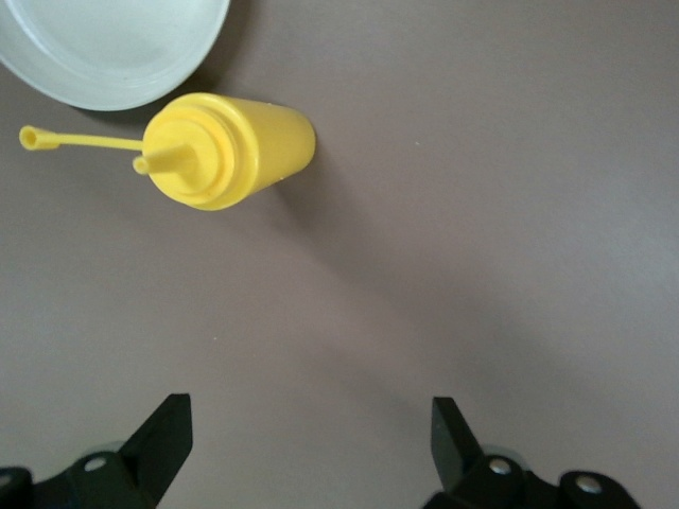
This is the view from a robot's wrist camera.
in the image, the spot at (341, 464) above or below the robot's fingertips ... Below
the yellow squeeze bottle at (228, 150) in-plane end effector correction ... Left by 3.2 cm; up by 10.0 cm
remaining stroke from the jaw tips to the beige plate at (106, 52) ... 14.9 cm
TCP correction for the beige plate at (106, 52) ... Left by 15.5 cm; up by 18.9 cm
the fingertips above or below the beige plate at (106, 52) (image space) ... Below
